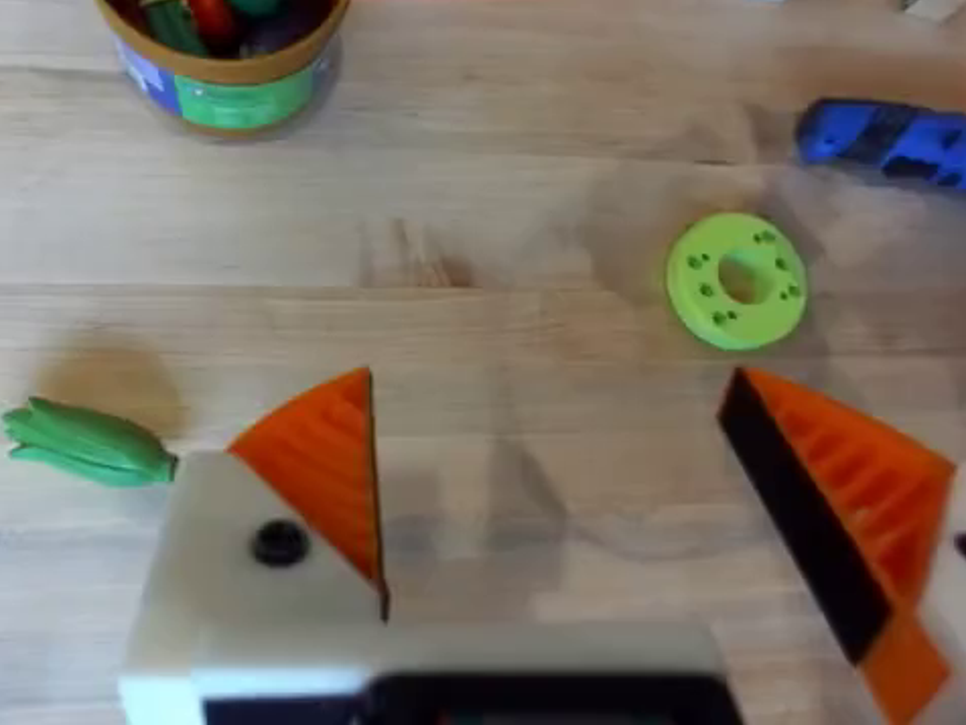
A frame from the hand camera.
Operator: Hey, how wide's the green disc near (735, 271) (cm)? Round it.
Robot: 9
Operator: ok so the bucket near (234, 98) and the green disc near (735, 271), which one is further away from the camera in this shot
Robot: green disc
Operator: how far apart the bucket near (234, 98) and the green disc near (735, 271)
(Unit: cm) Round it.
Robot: 33
